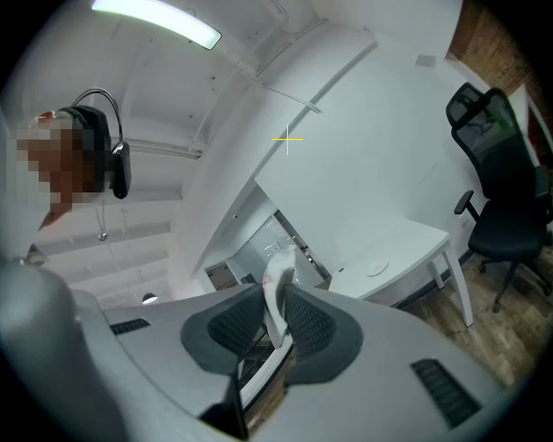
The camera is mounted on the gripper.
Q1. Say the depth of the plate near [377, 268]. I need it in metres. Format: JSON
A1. {"answer_m": 0.67}

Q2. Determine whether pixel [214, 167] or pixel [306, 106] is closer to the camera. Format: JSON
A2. {"answer": "pixel [306, 106]"}

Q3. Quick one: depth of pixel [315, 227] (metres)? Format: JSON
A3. {"answer_m": 1.29}

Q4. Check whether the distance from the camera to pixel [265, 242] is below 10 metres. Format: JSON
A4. {"answer": true}

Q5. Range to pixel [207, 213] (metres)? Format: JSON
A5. {"answer_m": 2.18}

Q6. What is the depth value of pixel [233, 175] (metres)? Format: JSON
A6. {"answer_m": 1.71}

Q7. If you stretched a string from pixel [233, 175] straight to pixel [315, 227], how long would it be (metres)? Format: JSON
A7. {"answer_m": 1.26}

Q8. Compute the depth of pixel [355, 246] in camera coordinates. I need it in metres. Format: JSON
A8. {"answer_m": 1.11}

